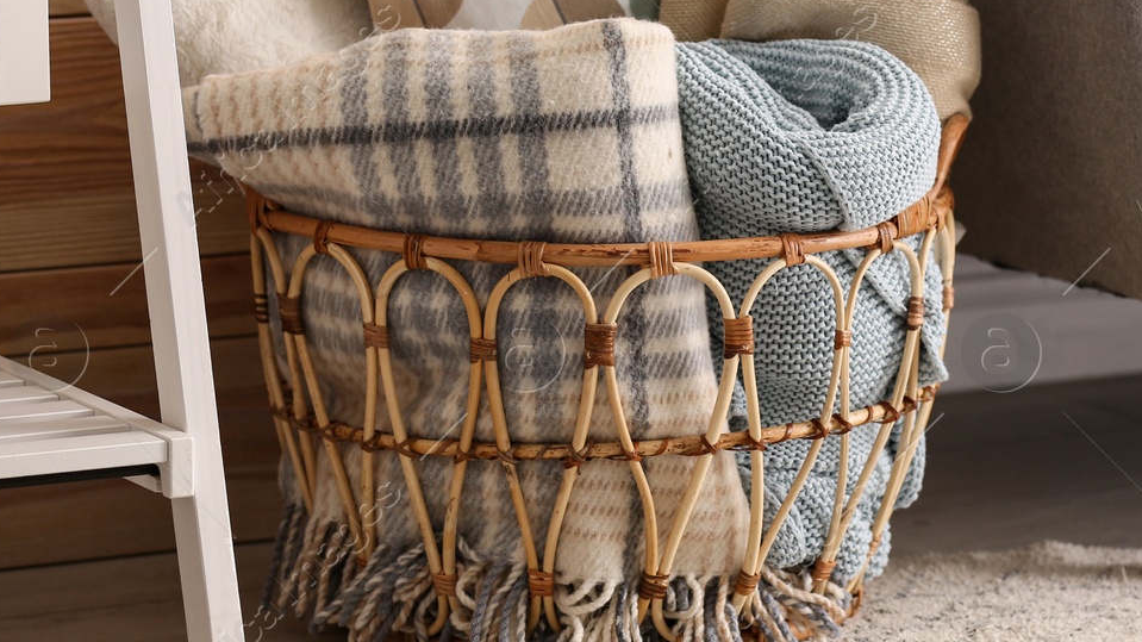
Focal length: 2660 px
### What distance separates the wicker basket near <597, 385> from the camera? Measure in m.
Looks like 1.621 meters.

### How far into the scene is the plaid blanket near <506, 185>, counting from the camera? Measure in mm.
Around 1608 millimeters.

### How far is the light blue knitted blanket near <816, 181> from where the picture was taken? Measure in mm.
It's roughly 1621 millimeters from the lens.

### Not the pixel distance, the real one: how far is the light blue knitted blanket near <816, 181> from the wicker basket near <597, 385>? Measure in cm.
Close to 18.3 centimeters.

